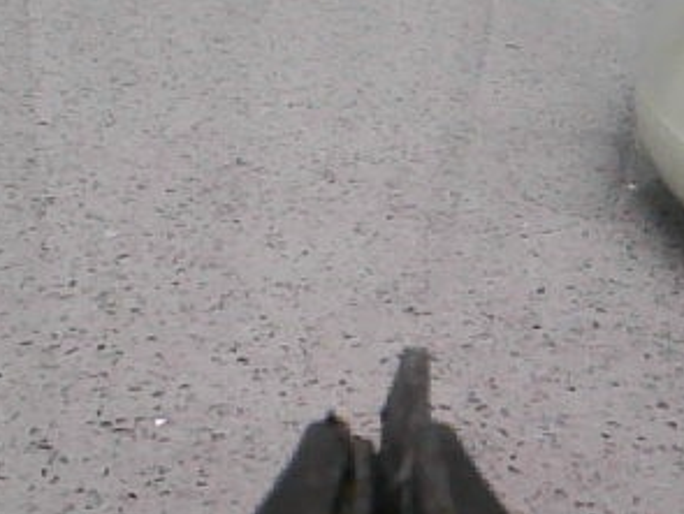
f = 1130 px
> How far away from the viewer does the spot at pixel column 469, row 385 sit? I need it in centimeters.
26.8
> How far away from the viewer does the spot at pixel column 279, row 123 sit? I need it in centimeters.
40.2
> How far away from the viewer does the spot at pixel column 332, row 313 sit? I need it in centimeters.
29.0
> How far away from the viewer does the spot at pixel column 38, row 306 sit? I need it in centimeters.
28.0
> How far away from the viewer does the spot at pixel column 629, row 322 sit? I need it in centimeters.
30.2
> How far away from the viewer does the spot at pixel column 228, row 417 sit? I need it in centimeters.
24.8
